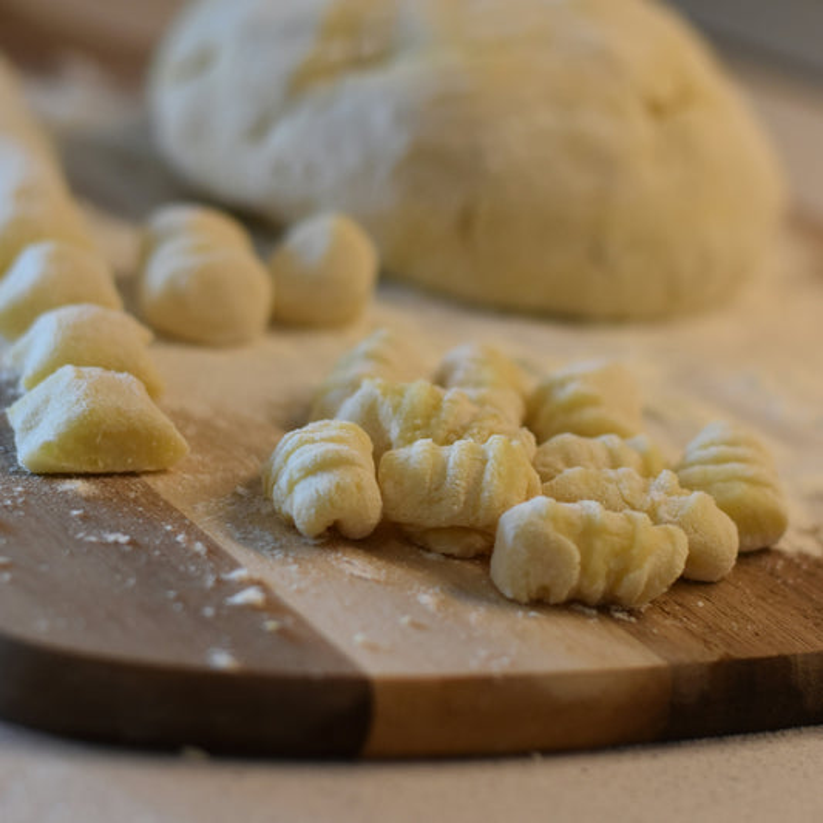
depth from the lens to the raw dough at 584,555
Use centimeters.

26.6 cm

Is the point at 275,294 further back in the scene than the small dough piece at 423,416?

Yep

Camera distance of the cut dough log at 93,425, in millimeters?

278 mm

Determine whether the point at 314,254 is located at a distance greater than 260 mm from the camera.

Yep

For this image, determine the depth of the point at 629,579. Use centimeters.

26.8 cm

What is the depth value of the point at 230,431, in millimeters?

311 mm

